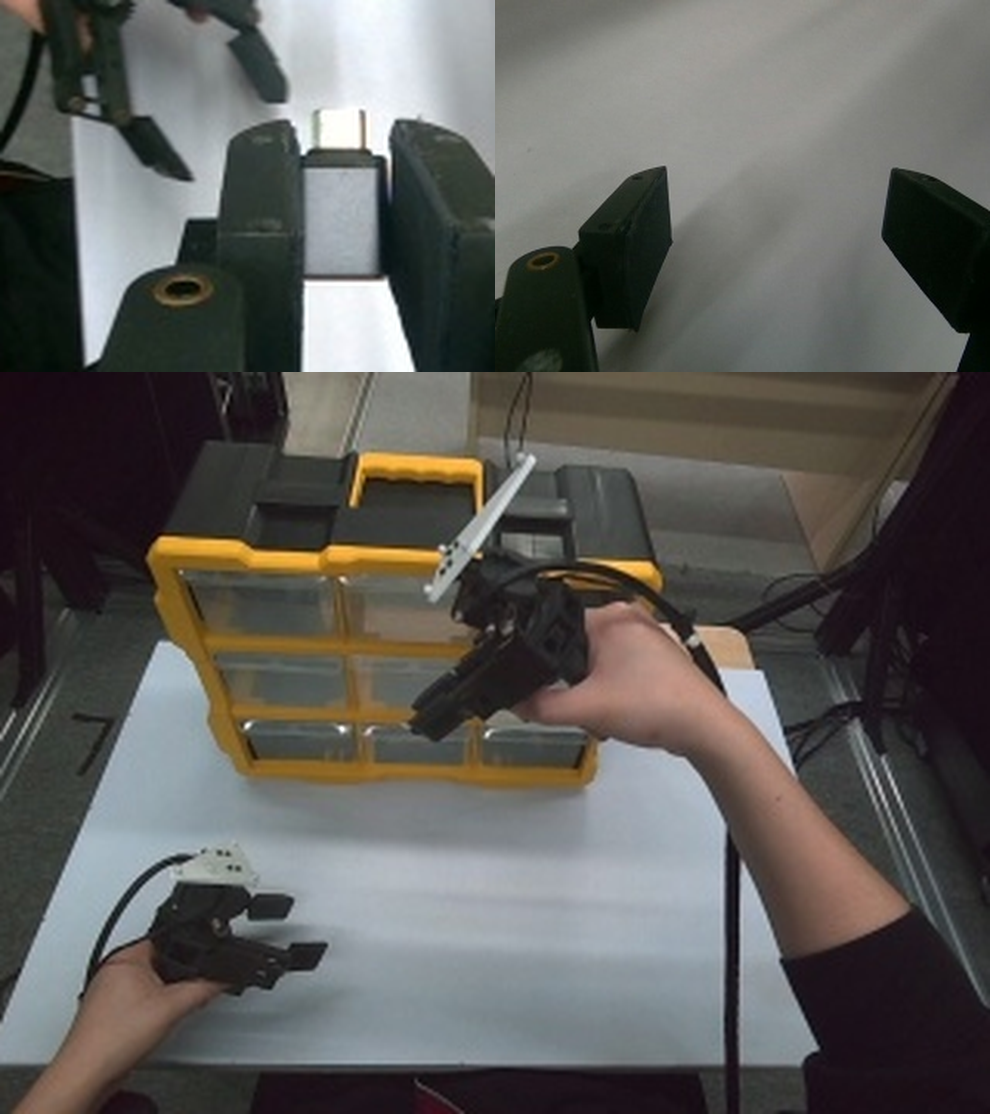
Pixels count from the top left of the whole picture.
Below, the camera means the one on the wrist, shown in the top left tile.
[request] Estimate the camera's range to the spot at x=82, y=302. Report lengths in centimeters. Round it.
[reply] 41 cm.
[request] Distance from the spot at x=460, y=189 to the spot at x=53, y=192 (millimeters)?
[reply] 498 mm.
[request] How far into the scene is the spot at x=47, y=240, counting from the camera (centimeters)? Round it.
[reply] 48 cm.
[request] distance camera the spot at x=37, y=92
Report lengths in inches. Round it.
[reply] 48 in.
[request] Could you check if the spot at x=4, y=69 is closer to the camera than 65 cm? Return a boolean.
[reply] False
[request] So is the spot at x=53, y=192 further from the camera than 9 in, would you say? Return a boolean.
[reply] True
